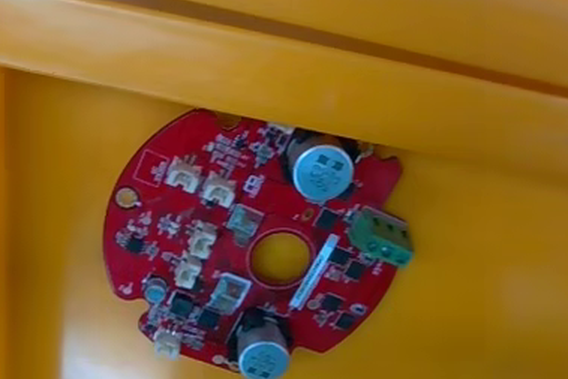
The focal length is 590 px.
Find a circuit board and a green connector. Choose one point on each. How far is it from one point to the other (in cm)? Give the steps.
Circuit board: at (186, 223), depth ≈ 17.5 cm
Green connector: at (372, 232), depth ≈ 16.8 cm
Gap in the image plane ≈ 5.4 cm
Depth gap = 17.5 − 16.8 = 0.7 cm
Straight-line distance = √(gap in the image plane² + depth gap²) = √(5.4² + 0.7²) = 5.4 cm
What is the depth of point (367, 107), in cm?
10.8
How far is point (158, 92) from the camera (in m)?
0.109
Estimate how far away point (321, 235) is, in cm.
18.0
